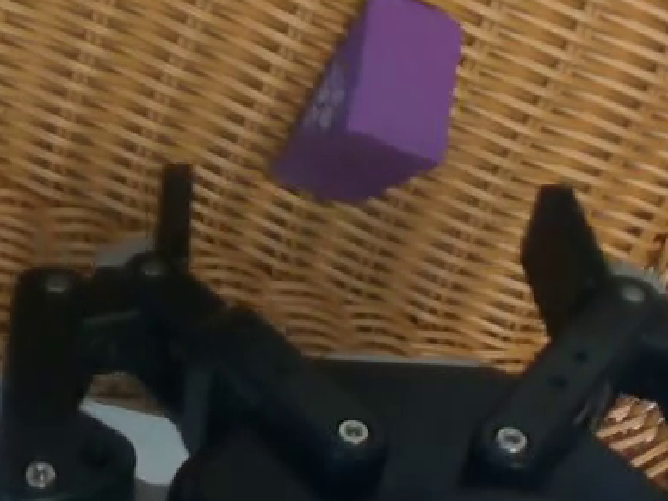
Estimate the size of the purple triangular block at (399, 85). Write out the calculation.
Physical span ≈ 5.8 cm
Opposite edges: (335, 200), (441, 11)
Apparent span = √((441 − 335)² + (200 − 11)²) = 217 px
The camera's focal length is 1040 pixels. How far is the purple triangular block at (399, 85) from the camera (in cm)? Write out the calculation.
Distance = focal length × physical span ÷ apparent span = 1040 × 5.8 ÷ 217 = 27.8 cm
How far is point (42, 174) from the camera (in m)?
0.297
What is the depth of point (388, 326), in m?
0.326
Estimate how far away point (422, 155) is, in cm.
25.8
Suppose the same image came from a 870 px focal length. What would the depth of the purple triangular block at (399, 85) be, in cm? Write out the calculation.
Distance = focal length × physical span ÷ apparent span = 870 × 5.8 ÷ 217 = 23.3 cm
